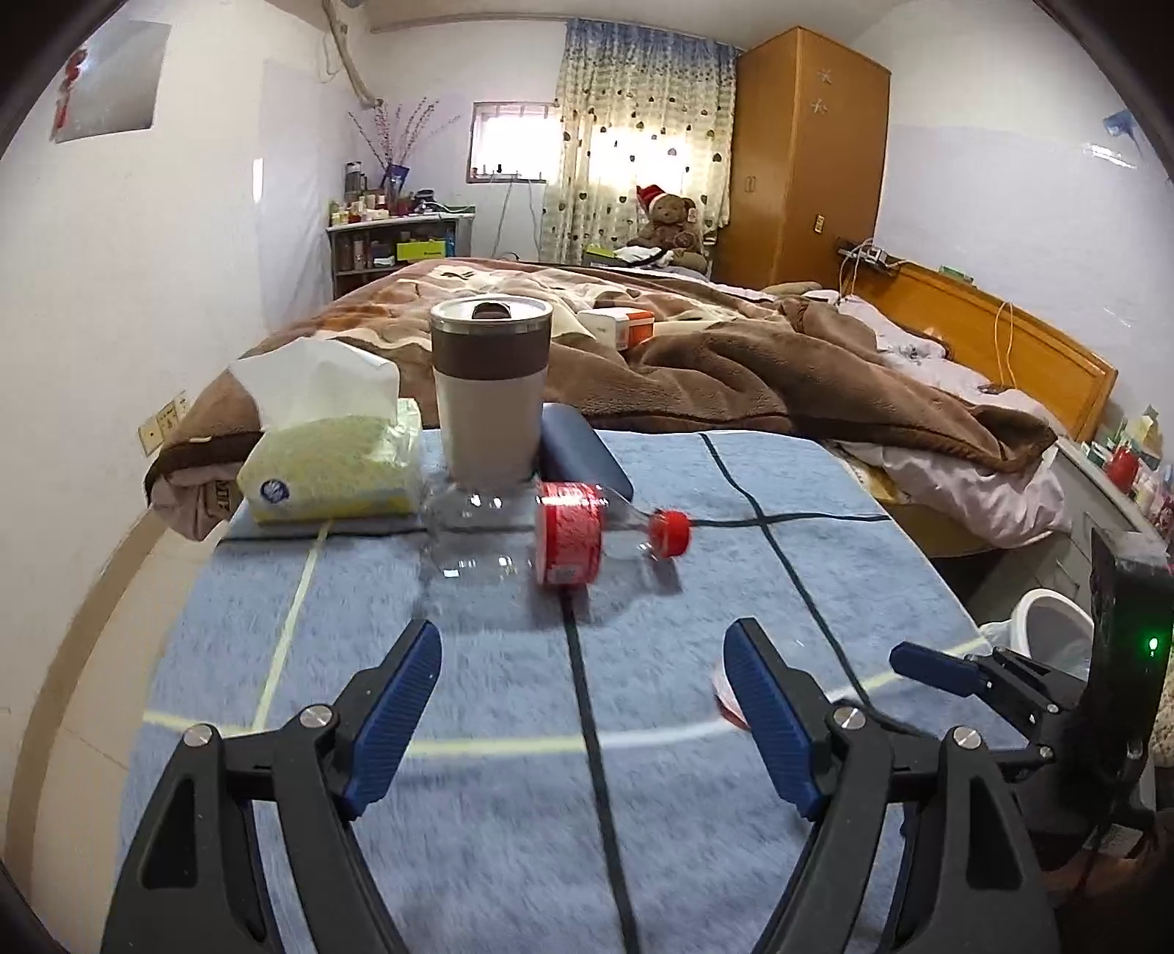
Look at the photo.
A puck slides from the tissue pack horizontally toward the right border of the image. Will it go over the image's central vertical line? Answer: yes
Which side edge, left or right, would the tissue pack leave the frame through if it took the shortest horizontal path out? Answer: left
